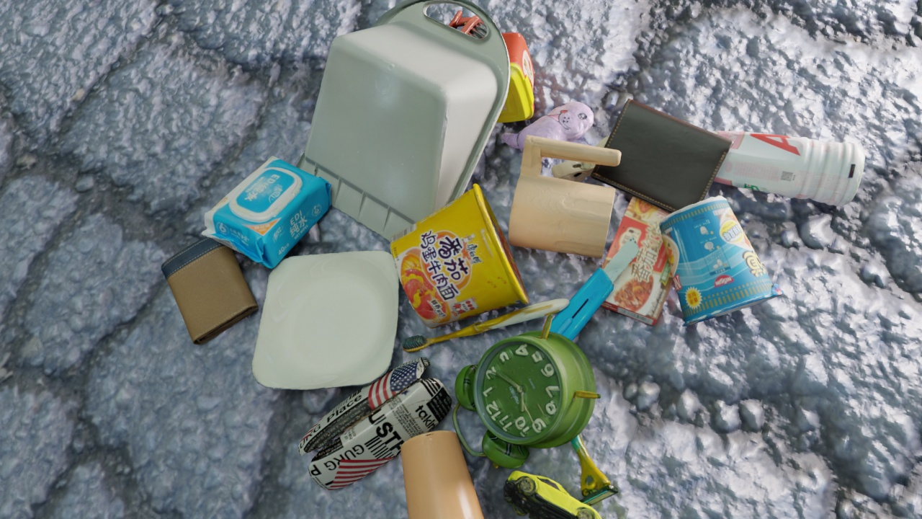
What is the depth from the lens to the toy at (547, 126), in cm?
80.0
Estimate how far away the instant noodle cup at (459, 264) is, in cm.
70.2
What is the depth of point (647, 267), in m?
0.715
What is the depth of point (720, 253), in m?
0.615
